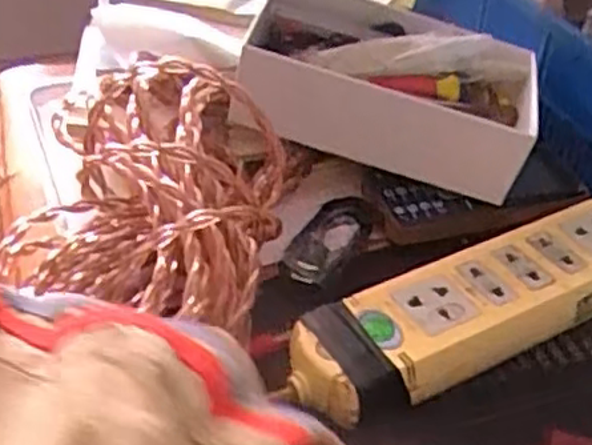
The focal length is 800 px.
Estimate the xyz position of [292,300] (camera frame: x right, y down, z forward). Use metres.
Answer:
(-0.002, 0.043, 0.435)

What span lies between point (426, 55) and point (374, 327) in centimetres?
18.7

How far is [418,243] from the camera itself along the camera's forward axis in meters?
0.455

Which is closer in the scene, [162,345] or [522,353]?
[162,345]

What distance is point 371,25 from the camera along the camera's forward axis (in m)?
0.498

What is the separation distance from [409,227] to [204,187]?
12.1 cm

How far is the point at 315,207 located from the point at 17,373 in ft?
0.850

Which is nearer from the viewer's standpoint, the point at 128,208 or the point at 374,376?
the point at 374,376

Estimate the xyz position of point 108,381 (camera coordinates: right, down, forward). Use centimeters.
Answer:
(-5.0, 4.3, 21.7)

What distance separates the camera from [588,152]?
0.470 meters

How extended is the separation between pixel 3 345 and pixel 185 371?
66 millimetres

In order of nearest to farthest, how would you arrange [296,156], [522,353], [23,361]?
[23,361], [522,353], [296,156]

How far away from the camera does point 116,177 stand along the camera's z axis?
45.0cm

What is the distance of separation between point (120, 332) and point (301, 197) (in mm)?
255

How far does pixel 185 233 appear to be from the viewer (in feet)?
1.211

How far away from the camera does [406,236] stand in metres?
0.458

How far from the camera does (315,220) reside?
476 millimetres

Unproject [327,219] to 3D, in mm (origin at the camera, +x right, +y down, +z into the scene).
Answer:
(19, -2, 473)

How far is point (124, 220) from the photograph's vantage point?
433 mm

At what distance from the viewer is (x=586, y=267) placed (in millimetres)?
405

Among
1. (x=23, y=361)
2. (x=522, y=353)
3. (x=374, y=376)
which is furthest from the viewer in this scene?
(x=522, y=353)

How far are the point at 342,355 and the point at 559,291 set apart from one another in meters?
0.118

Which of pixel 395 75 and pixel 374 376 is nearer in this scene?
pixel 374 376
